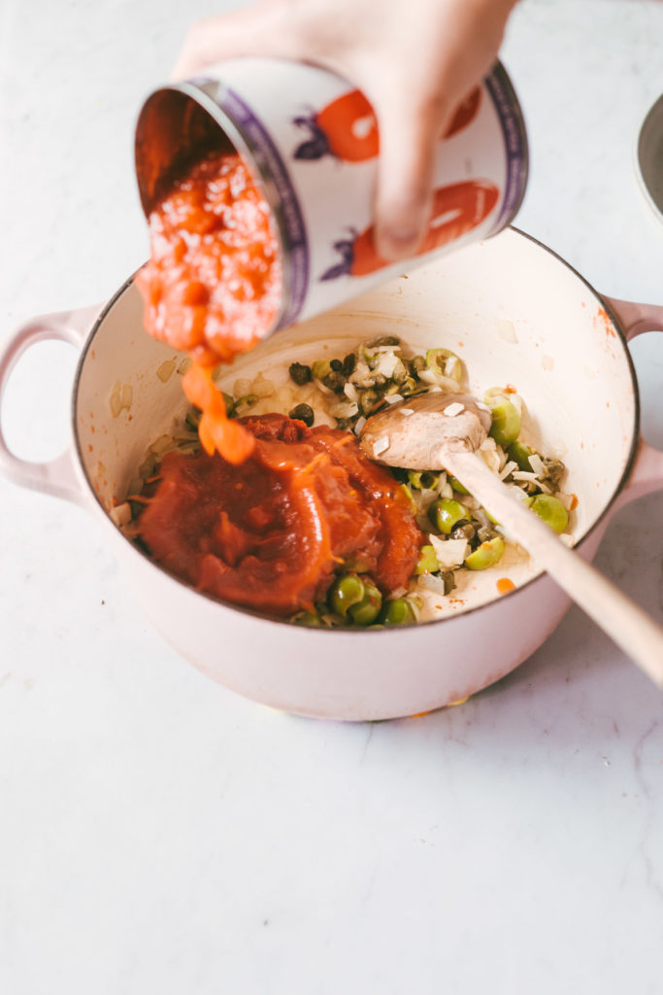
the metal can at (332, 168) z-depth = 18.4 inches
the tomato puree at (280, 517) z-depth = 25.1 inches
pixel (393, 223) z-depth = 18.7 inches
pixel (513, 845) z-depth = 23.4 inches
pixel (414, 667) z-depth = 20.9 inches
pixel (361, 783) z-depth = 24.1 inches
